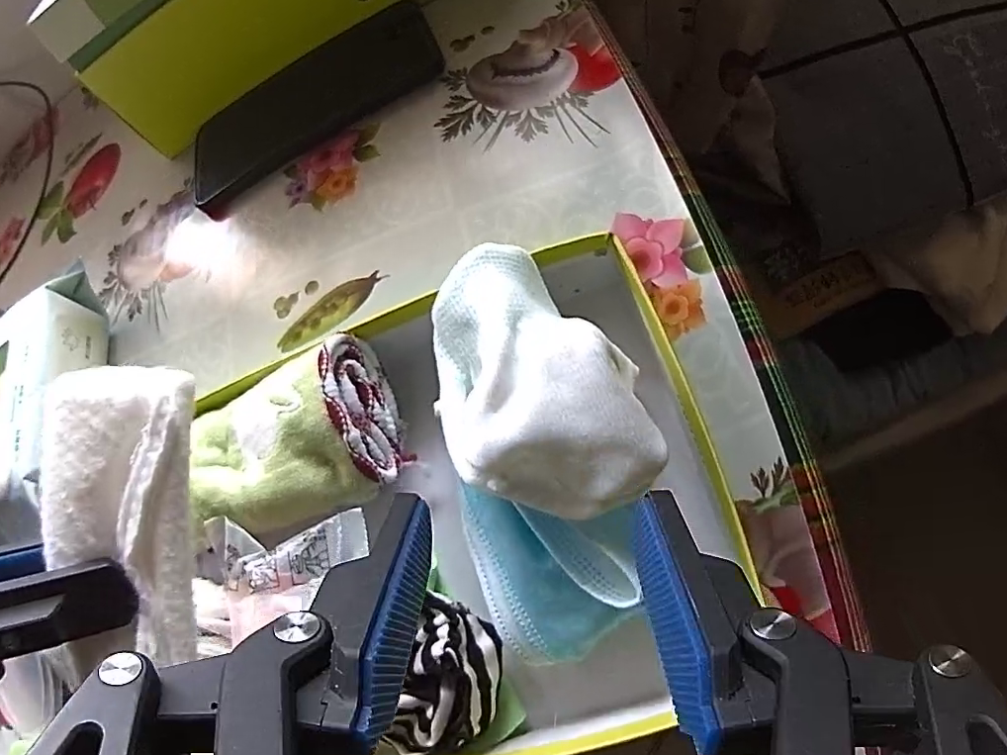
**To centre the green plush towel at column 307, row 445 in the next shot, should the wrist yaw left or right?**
left

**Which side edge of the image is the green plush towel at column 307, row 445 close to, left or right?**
left

